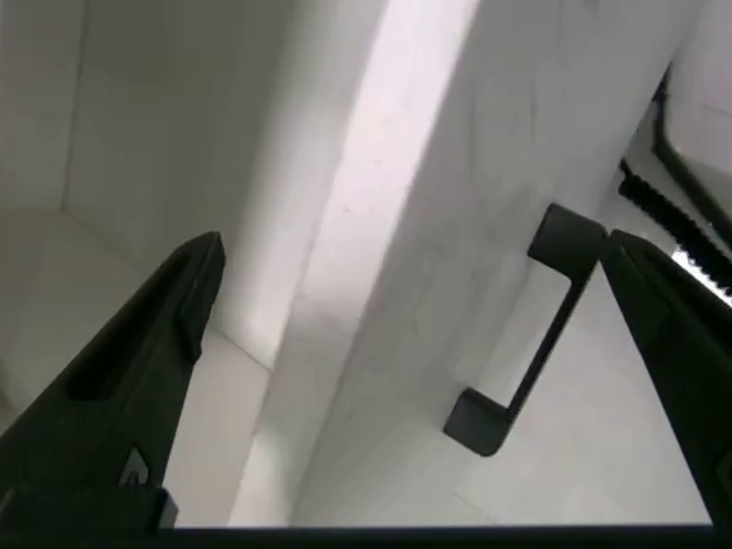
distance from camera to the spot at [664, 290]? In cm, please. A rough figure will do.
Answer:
10 centimetres
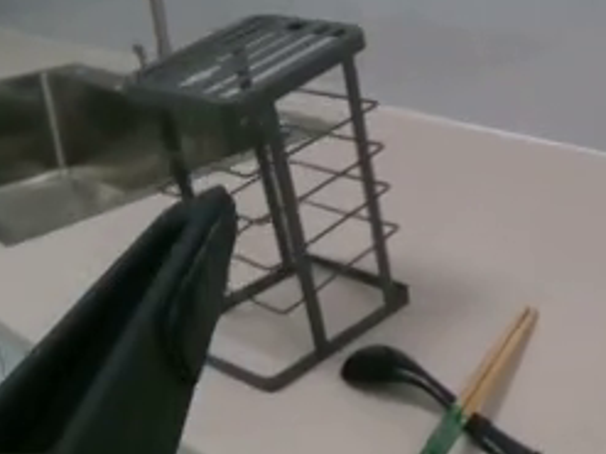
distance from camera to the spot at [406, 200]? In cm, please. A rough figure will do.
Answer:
82 centimetres
